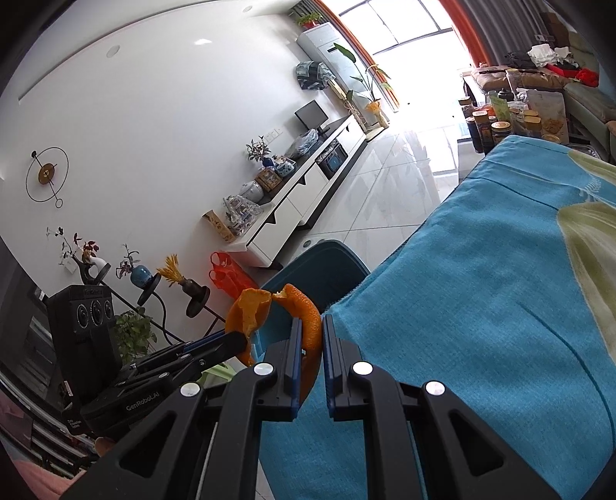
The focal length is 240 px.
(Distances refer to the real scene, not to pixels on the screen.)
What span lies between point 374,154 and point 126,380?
101.76 inches

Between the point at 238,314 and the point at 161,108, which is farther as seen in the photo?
the point at 161,108

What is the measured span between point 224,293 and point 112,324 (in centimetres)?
165.0

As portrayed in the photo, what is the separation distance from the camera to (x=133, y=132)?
118.6 cm

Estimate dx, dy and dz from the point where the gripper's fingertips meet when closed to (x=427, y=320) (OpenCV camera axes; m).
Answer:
(0.080, 0.001, 0.017)

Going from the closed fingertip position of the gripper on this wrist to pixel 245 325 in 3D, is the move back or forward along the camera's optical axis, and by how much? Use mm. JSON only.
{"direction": "forward", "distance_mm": 48}

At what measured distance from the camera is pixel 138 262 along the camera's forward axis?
1172 mm

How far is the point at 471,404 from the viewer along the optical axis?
0.092m

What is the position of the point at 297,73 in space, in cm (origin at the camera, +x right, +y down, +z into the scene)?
(-16.1, -235.4, 217.2)

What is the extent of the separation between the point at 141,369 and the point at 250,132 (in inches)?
85.98

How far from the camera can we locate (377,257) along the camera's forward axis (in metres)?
1.264

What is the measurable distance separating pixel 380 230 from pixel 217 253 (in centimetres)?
112.7

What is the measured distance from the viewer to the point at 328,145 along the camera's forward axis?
2.036 meters

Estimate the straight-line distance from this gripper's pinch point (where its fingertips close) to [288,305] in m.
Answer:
0.020

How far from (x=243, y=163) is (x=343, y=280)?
1824 millimetres

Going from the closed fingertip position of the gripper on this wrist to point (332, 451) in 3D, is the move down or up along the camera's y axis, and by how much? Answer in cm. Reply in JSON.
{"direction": "down", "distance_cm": 8.3}

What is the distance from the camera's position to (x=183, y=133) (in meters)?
1.463

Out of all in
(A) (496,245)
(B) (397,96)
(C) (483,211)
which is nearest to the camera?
(A) (496,245)

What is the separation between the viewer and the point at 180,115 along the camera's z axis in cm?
141.7

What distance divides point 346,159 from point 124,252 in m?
2.070

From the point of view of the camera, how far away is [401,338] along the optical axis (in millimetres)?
150

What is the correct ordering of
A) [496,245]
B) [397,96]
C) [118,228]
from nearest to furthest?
[496,245], [118,228], [397,96]

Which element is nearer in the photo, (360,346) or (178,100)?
(360,346)

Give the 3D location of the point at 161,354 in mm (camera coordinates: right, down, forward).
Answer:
(-133, 79, 171)

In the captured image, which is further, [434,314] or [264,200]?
[264,200]

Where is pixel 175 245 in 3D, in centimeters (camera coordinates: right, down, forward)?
(-96.6, -14.9, 150.3)

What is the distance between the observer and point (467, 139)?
852mm
